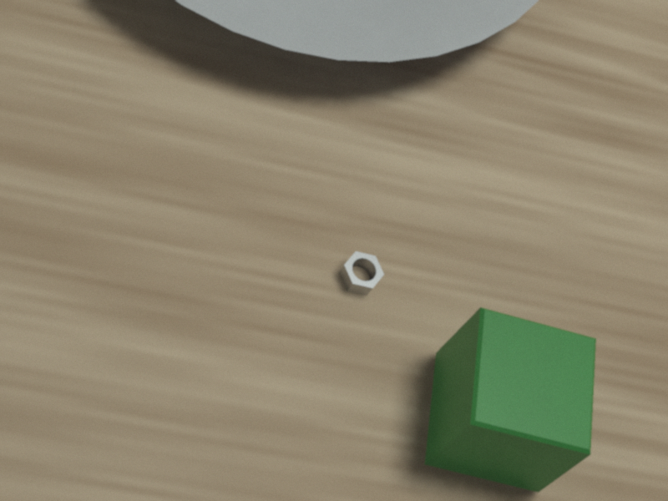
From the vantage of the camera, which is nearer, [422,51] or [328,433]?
[328,433]

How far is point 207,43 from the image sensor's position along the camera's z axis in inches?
17.61

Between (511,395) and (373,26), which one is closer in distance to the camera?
(511,395)

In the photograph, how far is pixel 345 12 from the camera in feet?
1.487

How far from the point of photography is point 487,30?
1.486 ft

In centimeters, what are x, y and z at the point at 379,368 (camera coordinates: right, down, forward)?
(1.2, 3.0, 42.0)

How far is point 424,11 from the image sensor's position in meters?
0.459

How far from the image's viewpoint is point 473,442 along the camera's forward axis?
15.56 inches

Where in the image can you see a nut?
(368, 266)

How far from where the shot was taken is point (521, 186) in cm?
46.0

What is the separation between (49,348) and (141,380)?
23 mm

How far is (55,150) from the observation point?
41.8 centimetres

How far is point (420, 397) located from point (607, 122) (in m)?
0.113

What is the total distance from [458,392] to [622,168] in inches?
4.30

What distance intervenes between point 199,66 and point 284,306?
0.239 ft

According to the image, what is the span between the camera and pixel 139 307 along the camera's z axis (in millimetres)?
406

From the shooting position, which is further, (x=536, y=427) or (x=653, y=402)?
(x=653, y=402)

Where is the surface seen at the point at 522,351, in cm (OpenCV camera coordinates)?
(4.6, 2.5, 39.9)
